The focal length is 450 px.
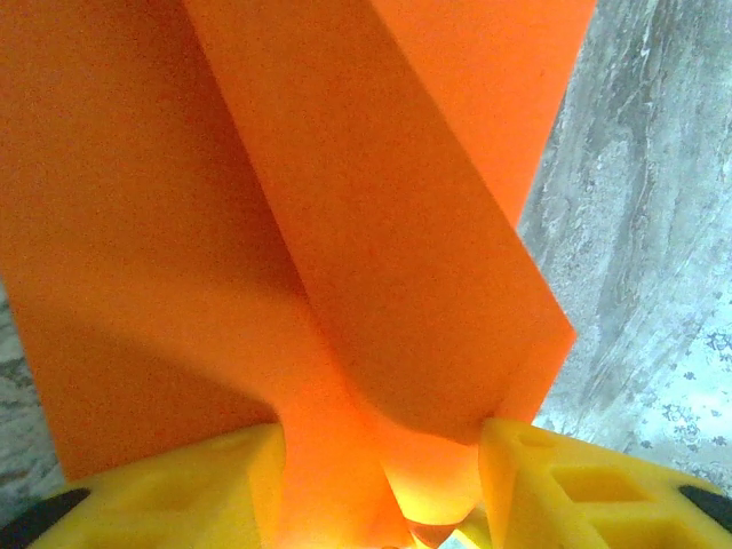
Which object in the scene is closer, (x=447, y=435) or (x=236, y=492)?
(x=236, y=492)

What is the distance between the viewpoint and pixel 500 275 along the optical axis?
80mm

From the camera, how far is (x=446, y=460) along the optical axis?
4.03 inches

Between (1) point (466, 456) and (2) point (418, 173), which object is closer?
(2) point (418, 173)

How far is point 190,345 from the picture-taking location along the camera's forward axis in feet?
0.228

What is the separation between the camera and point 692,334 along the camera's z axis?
0.510m

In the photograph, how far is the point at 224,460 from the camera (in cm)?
7.2

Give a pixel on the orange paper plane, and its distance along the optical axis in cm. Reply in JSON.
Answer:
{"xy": [378, 229], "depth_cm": 7.2}

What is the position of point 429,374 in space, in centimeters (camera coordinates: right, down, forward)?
(1.1, 1.9, 8.7)

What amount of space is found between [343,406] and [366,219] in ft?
0.161

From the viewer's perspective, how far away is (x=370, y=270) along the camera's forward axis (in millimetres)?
75

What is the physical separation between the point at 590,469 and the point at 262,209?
6.5cm

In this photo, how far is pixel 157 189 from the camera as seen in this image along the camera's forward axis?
0.188ft

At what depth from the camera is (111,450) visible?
6.7cm

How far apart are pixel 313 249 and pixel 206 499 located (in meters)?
0.039

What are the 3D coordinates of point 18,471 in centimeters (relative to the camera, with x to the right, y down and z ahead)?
(-4.8, 2.7, 6.0)

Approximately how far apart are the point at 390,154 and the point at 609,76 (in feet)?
0.288
